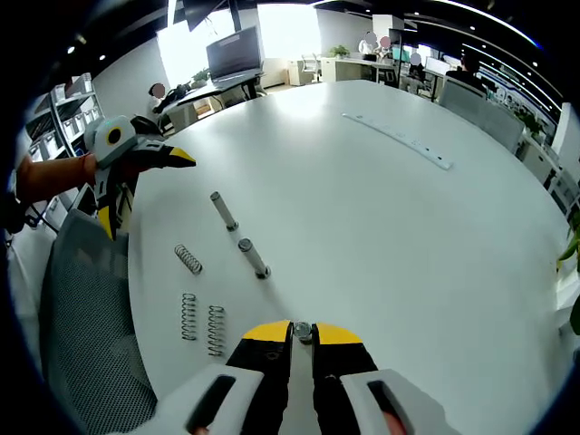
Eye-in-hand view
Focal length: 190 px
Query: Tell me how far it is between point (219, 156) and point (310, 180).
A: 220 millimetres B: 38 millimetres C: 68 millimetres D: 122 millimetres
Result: A
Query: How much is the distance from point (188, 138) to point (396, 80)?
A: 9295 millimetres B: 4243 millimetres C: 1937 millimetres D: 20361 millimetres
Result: B
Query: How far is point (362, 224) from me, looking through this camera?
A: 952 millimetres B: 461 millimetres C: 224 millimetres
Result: C
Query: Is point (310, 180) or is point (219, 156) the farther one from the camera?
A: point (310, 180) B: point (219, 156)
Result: B
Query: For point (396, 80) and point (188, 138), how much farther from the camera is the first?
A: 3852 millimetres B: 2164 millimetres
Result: B
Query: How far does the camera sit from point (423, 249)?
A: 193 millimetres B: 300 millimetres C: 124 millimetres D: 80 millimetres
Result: A
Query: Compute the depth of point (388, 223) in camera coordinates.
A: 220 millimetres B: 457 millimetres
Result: A
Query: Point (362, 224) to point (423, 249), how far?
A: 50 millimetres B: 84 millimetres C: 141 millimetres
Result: B
